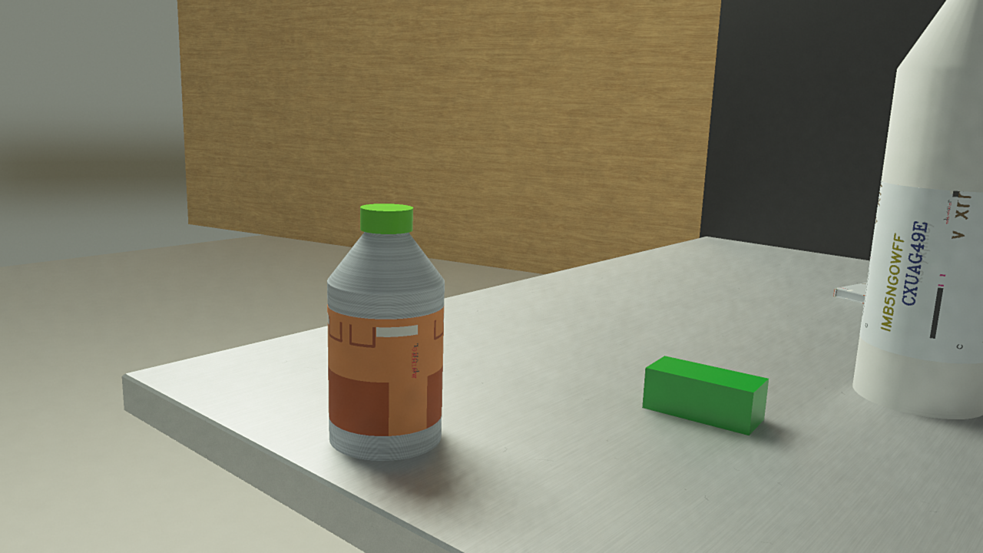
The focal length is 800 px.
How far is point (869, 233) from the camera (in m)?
1.103
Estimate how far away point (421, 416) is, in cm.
46.0
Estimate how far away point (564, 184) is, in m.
4.472
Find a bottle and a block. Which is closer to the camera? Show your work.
Bottle: pixel (385, 342), depth ≈ 44.0 cm
Block: pixel (706, 394), depth ≈ 51.9 cm
Comparison: 44.0 < 51.9
Closer to the camera: bottle
